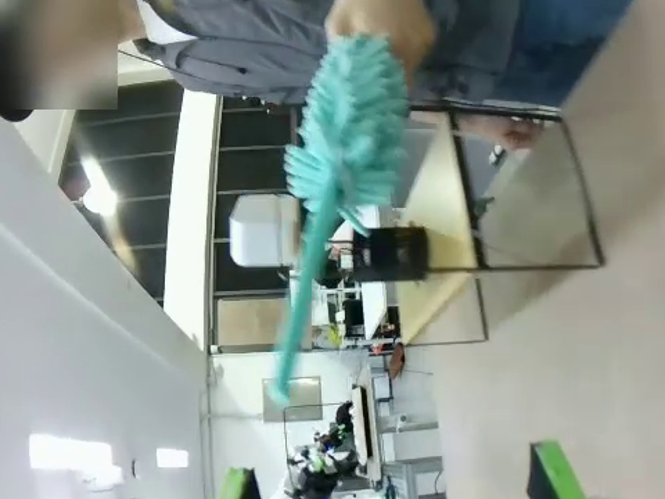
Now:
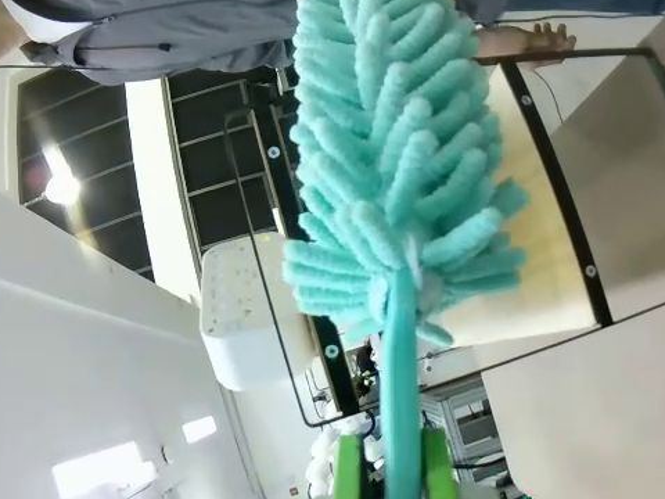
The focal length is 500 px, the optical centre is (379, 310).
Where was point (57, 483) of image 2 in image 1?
[30, 450]
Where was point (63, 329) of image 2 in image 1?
[72, 320]
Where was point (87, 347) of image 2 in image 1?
[90, 344]
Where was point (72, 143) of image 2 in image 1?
[114, 162]
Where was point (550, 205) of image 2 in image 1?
[462, 193]
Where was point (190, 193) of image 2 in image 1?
[216, 239]
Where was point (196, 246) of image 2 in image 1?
[209, 291]
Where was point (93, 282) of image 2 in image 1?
[110, 289]
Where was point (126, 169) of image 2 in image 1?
[162, 201]
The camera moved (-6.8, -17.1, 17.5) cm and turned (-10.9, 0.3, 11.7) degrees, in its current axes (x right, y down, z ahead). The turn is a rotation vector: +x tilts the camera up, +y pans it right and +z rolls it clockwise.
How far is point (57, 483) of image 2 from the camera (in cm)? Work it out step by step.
Same point in image 1: (30, 450)
Lens distortion: too large to triangulate
Depth ≈ 197.2 cm
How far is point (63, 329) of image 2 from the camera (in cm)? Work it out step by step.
Same point in image 1: (72, 320)
Lens distortion: too large to triangulate
Depth ≈ 249.7 cm
